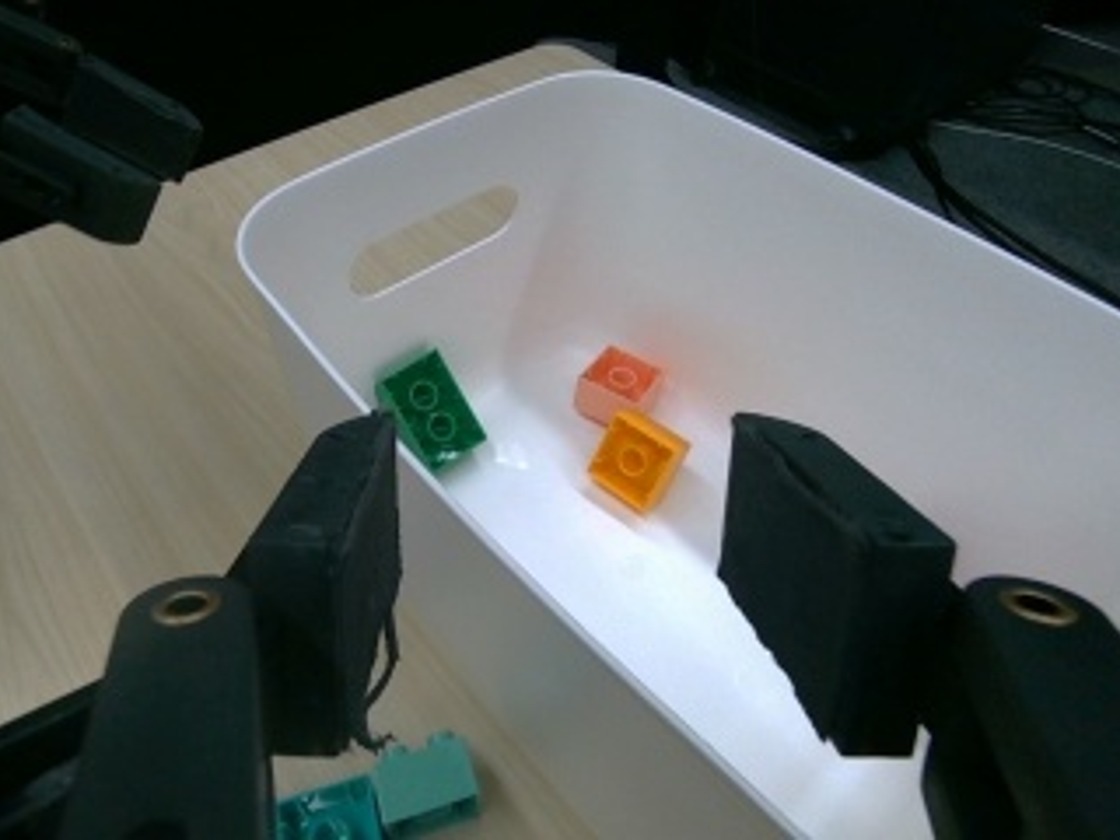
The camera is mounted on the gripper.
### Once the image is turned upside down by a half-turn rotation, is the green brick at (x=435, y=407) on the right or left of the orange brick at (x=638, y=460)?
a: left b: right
b

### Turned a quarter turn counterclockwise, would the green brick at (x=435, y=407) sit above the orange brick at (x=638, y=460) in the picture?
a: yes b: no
b

